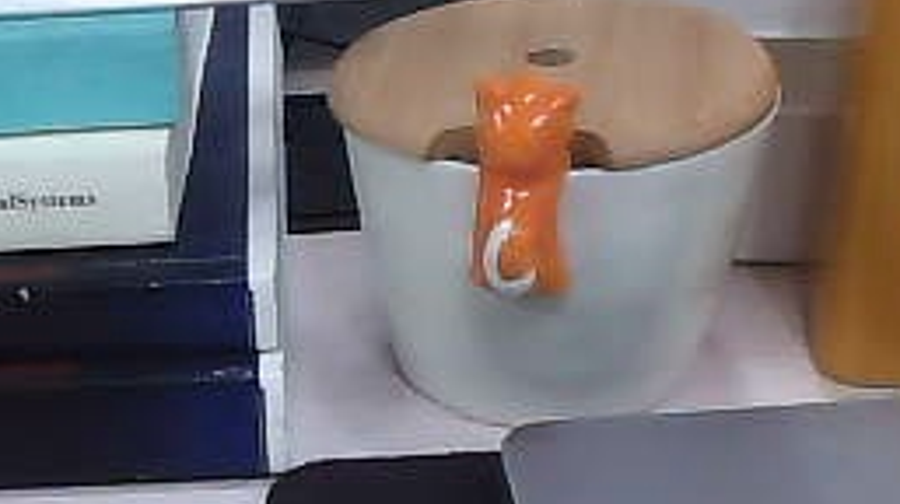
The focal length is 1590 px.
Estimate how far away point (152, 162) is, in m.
0.37
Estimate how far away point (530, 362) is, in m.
0.38
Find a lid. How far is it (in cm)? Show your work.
Position in the image: (667, 78)
Edge pixels: (334, 80), (775, 80)
Size in the image = 775 - 334 = 441 px
Real size ≈ 10.2 cm
Distance from the camera = focal length × real size / size in the image = 1590 × 10.2 / 441 = 36.8 cm
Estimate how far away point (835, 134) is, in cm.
41.3
